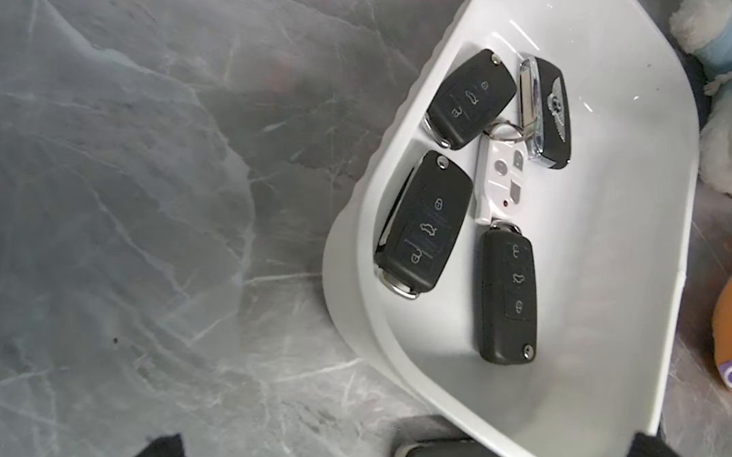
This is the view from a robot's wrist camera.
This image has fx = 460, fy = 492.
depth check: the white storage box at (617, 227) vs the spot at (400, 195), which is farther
white storage box at (617, 227)
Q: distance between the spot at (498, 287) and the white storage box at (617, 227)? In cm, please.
9.2
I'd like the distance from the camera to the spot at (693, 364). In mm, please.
319
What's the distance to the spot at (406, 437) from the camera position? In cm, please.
21.2
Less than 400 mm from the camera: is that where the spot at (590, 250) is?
yes
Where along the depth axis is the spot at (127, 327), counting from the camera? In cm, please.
17.4
